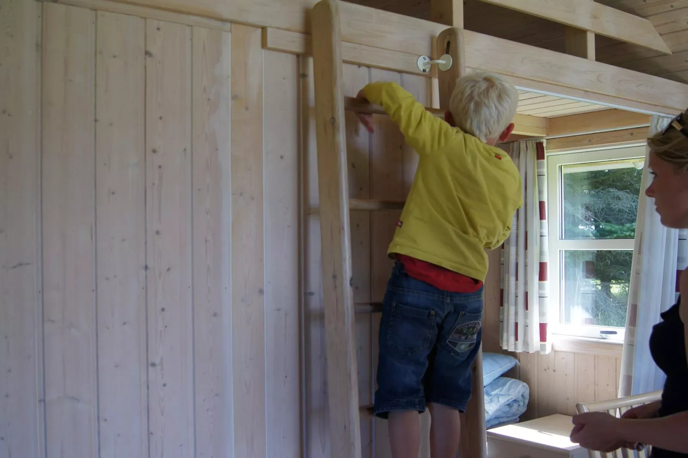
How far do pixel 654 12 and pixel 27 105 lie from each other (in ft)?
10.1

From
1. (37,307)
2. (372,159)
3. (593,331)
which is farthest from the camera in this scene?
(593,331)

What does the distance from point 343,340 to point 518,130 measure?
3117mm

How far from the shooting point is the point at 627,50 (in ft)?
11.5

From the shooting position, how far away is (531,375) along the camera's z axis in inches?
183

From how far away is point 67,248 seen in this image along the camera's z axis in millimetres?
1485

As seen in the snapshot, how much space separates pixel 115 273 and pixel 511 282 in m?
3.55

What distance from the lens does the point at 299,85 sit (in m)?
1.86

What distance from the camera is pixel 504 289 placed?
182 inches

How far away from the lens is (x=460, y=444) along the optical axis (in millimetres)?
1979

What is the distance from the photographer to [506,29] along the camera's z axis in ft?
11.2

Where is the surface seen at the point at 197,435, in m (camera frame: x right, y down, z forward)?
(-0.40, 0.56, 1.65)

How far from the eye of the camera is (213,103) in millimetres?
1705

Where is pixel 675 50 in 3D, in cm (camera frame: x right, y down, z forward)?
(184, -99, 335)

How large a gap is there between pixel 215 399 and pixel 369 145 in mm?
933

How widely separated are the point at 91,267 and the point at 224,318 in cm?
38

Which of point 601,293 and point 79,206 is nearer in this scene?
point 79,206

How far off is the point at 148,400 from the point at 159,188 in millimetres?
560

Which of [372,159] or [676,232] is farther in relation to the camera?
[676,232]

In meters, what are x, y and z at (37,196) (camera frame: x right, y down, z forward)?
(-0.74, -0.08, 1.46)

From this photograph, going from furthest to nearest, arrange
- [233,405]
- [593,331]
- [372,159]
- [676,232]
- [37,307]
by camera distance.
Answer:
[593,331] → [676,232] → [372,159] → [233,405] → [37,307]

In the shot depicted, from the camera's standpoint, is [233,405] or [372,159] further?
[372,159]

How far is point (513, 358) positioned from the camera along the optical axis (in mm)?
4621
